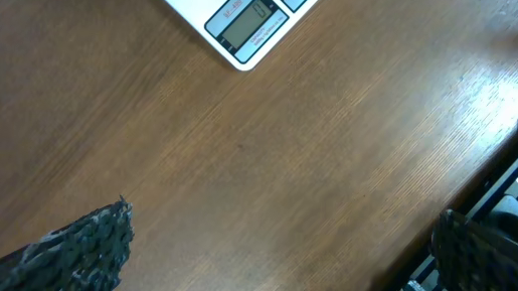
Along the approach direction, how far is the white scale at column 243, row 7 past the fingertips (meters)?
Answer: About 0.266 m, forward only.
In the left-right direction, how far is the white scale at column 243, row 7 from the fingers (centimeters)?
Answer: Roughly 4.4 cm left.
